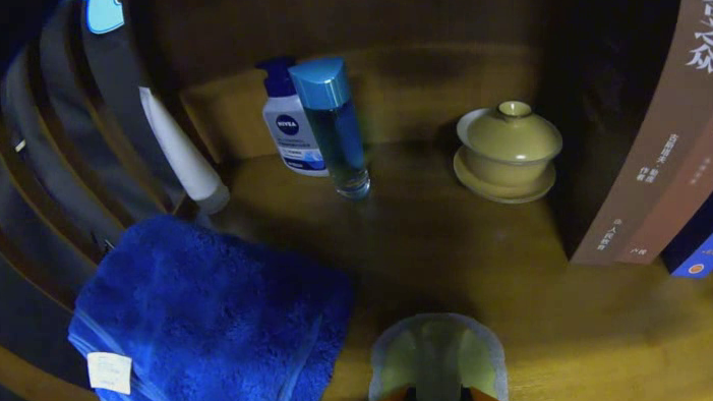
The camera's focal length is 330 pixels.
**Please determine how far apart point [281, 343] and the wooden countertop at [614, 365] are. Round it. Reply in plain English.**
Roughly 20 cm.

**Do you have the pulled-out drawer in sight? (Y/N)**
N.

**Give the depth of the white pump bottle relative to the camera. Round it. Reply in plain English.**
Around 28 cm.

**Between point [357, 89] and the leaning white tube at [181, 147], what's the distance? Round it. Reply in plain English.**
17 cm

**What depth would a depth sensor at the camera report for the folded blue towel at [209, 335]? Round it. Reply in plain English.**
Maybe 15 cm.

